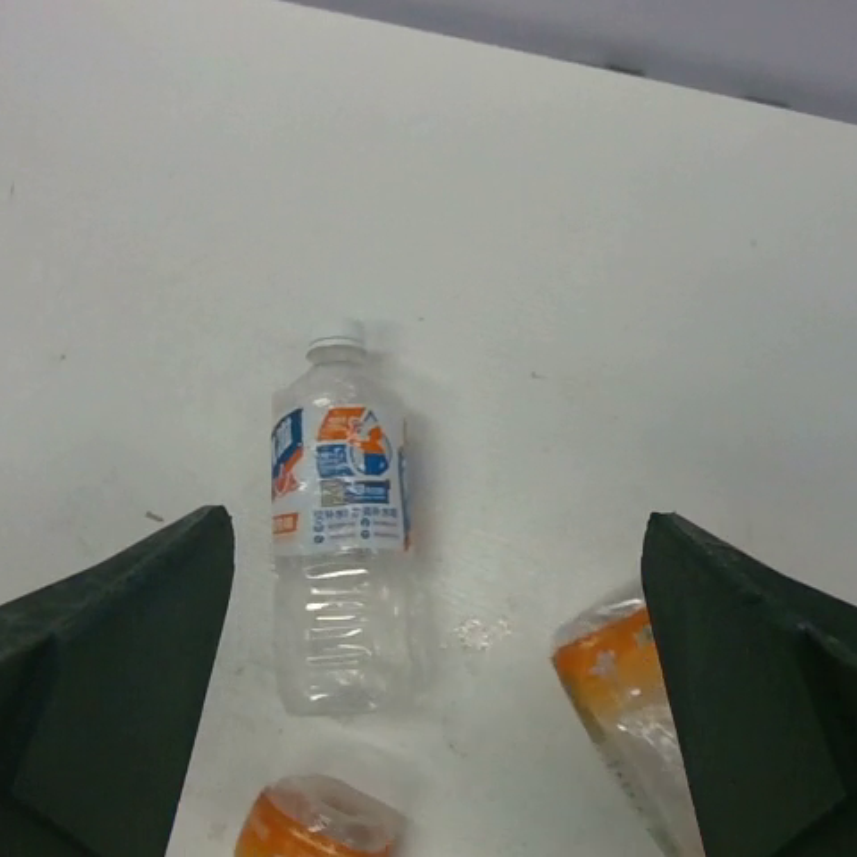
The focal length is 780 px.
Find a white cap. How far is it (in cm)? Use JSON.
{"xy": [343, 331], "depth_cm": 42.0}
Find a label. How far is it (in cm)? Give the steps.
Location: (338, 445)
Edge pixels: (335, 408), (342, 550)
Apparent size = sqrt((342 - 335)^2 + (550 - 408)^2) = 142 px
Real size ≈ 6.7 cm
Depth = focal length * real size / apparent size = 780 * 6.7 / 142 = 36.8 cm
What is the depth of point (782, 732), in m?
0.088
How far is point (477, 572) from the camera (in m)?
0.405
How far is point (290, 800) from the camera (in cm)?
34.6
